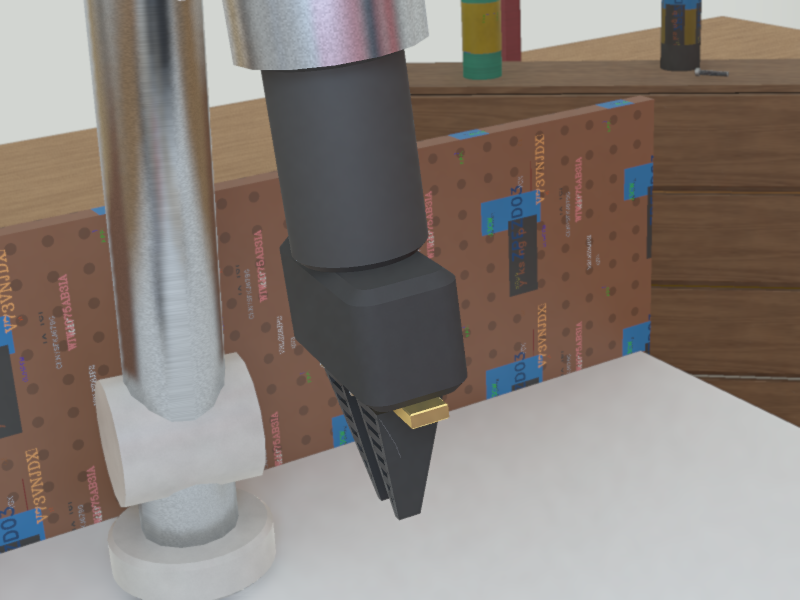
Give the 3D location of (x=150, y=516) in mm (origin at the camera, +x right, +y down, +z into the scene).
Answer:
(-182, 158, 1017)

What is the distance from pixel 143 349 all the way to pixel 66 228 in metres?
0.146

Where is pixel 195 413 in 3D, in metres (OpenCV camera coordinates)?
(-0.143, 0.079, 0.977)

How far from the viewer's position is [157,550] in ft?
3.329

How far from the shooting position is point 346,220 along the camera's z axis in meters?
0.505

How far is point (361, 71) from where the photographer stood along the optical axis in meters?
0.488

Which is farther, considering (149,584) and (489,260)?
(489,260)

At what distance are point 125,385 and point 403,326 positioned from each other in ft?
1.728

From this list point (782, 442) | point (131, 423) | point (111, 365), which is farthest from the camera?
point (782, 442)

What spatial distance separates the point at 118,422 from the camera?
96.4 cm

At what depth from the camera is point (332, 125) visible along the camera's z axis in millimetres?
492

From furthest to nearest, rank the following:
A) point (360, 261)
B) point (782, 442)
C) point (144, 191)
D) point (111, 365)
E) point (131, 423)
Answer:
point (782, 442), point (111, 365), point (131, 423), point (144, 191), point (360, 261)

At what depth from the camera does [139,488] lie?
97.6 cm

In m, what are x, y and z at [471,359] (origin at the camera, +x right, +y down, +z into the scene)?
(0.066, 0.055, 1.279)

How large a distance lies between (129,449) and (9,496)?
170 millimetres

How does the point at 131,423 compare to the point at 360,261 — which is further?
the point at 131,423

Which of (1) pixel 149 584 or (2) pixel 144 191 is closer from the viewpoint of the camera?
(2) pixel 144 191

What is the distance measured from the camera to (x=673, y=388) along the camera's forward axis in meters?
1.306

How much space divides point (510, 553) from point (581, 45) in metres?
5.250

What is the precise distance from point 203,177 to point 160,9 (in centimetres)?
12.0

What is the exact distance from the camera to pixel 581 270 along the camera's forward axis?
131.8 centimetres

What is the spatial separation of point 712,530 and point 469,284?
319 mm

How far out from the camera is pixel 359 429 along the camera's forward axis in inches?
22.34
